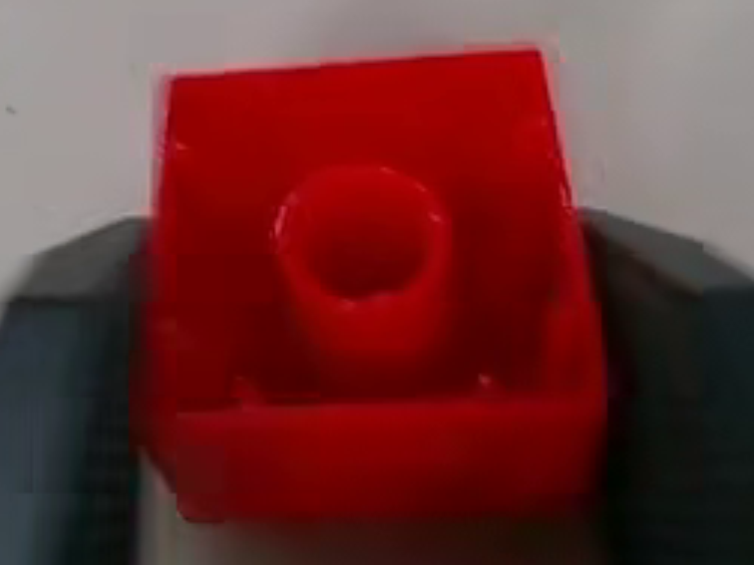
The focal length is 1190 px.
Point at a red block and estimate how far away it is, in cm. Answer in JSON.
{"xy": [369, 321], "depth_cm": 8.4}
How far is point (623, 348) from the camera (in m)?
0.083
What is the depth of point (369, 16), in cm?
13.1
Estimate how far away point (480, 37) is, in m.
0.127
